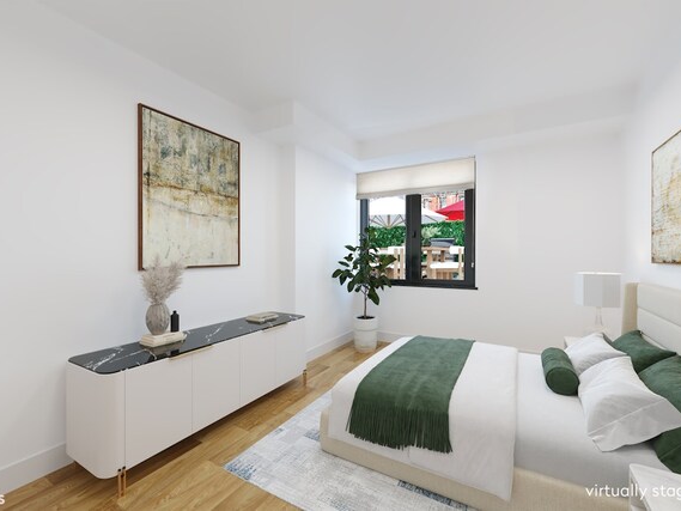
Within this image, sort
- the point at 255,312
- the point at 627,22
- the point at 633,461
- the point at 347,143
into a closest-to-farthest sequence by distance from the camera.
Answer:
1. the point at 633,461
2. the point at 627,22
3. the point at 255,312
4. the point at 347,143

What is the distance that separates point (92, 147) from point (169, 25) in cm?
96

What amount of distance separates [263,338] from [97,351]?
3.80 feet

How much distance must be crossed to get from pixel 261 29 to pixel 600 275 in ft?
10.4

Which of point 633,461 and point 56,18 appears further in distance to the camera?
point 56,18

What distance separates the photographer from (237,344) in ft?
8.25

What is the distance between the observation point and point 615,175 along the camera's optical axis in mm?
3419

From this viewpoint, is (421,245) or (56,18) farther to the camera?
(421,245)

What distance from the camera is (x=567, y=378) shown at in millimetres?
1913

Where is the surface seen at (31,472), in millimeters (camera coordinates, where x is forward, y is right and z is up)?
(1832, -1789, -1253)

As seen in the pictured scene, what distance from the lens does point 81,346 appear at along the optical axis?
6.78 feet

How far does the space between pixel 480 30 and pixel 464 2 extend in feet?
1.04

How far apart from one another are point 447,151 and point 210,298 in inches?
125

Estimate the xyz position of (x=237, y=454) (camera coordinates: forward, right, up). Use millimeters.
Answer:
(2111, -679, -1305)

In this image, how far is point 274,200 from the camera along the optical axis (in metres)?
3.67

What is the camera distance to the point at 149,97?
2461 mm

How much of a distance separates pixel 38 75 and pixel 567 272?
481 cm

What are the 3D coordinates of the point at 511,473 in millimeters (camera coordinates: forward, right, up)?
(1538, 802, -1024)

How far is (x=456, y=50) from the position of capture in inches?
95.7

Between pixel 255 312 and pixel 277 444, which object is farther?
pixel 255 312

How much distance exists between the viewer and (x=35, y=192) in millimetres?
1869

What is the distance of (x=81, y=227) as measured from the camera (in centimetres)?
207

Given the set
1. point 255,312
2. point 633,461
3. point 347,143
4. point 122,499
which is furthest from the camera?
point 347,143
